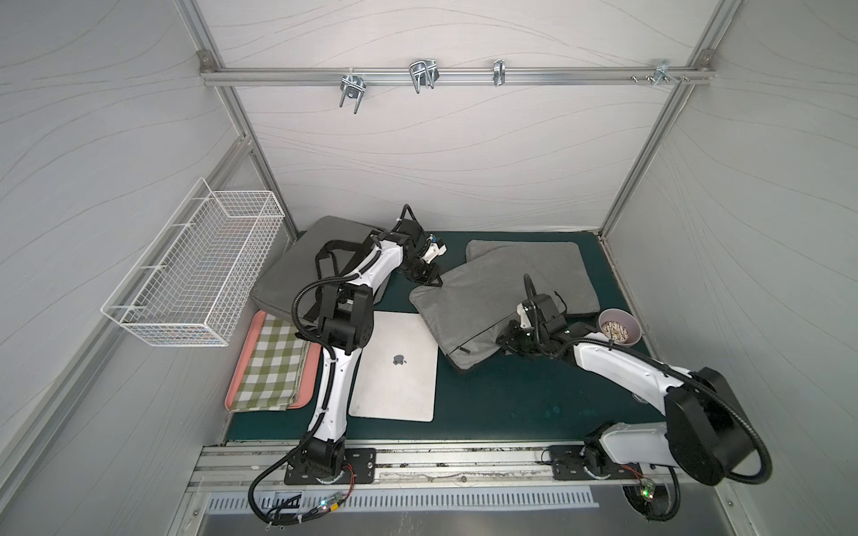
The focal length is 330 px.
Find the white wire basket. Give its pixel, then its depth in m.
(193, 284), 0.697 m
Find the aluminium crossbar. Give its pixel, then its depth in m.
(210, 75), 0.779 m
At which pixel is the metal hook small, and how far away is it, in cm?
(498, 75), 79.8 cm
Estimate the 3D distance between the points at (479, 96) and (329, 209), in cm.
63.2
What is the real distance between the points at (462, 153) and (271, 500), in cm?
100.6
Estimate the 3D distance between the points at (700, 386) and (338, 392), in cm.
58.8
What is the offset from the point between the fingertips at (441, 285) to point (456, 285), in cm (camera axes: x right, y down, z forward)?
4.4, 0.0, -0.3
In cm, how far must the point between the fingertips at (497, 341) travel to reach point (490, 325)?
4.5
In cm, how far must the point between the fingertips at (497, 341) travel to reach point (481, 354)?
6.3
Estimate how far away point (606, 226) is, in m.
1.23
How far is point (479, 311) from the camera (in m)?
0.96
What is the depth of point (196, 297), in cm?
67.8
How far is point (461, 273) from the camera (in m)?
1.02
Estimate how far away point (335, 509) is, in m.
0.70
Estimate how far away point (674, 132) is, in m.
0.92
